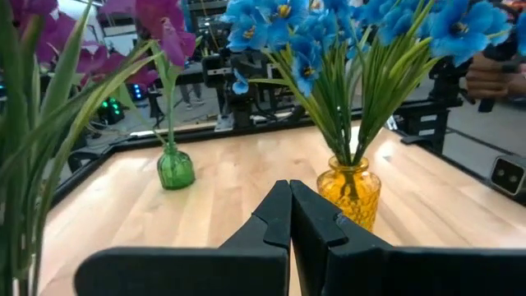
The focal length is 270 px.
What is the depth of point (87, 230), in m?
0.409
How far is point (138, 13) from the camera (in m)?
0.083
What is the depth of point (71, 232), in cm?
40.9
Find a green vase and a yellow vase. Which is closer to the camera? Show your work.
Green vase: pixel (174, 164), depth: about 49.4 cm
Yellow vase: pixel (349, 185), depth: about 29.6 cm
Compare the depths: 29.6 < 49.4
Answer: yellow vase
